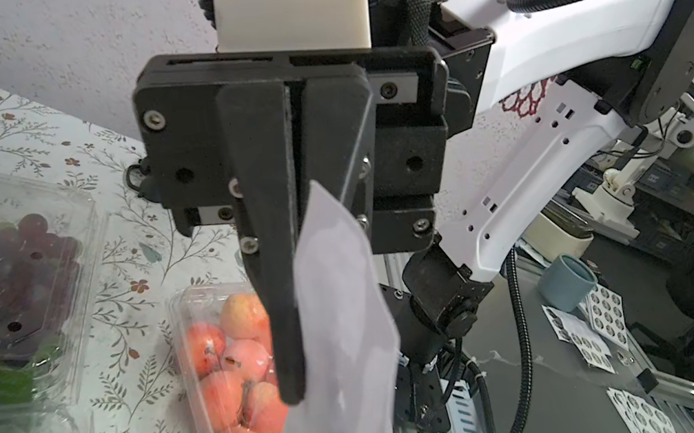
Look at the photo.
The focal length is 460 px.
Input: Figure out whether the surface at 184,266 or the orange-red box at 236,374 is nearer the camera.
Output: the orange-red box at 236,374
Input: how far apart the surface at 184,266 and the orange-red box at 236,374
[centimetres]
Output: 17.2 centimeters
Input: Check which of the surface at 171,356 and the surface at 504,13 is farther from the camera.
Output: the surface at 171,356
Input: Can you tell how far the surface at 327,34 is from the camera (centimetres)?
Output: 14.7 centimeters
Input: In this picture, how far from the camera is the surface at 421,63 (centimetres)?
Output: 15.6 centimeters
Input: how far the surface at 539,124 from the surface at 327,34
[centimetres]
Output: 33.7 centimeters
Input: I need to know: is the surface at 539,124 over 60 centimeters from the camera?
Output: no
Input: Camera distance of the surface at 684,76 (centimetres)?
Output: 36.7 centimeters
